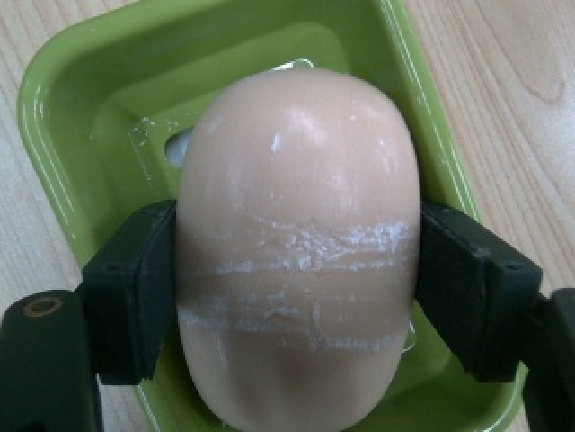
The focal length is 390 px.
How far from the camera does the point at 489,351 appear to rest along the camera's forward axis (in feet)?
0.24

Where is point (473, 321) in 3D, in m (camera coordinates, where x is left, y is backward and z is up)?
(-0.034, -0.074, -0.020)

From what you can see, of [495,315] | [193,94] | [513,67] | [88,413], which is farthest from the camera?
[513,67]

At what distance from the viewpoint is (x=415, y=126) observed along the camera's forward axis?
3.49 inches

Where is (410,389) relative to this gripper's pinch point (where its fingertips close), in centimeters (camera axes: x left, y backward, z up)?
(-3.1, -0.2, -4.4)

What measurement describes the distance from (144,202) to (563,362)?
0.331 ft

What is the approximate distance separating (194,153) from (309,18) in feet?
0.18

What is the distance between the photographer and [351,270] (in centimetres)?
8.1

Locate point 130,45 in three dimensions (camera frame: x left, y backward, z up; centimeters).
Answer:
(3.8, -9.2, 4.1)

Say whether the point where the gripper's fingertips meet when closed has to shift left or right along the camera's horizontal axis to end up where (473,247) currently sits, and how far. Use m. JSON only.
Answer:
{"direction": "right", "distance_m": 0.030}

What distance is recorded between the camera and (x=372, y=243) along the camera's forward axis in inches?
3.19

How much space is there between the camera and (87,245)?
0.286ft

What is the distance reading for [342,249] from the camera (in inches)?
3.13

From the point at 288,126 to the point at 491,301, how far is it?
0.160 feet

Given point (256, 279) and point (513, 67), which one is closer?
point (256, 279)

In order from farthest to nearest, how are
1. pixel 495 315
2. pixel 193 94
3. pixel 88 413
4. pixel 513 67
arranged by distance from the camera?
pixel 513 67 > pixel 193 94 > pixel 495 315 > pixel 88 413

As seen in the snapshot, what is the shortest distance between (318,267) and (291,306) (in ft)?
0.03

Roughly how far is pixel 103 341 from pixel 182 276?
2.4cm

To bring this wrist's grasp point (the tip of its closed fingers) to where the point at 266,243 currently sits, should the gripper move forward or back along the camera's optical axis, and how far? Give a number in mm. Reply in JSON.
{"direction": "back", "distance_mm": 34}

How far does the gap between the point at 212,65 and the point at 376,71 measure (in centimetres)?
4.7

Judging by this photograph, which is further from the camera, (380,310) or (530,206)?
(530,206)

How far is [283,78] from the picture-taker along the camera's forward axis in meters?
0.08

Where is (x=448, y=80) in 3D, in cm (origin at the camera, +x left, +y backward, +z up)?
(-5.3, -13.2, 4.5)

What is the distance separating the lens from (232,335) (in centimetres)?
8.5

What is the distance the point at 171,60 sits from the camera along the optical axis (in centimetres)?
10.5

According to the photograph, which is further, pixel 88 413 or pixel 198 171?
pixel 198 171

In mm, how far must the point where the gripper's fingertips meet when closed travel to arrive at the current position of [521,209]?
80
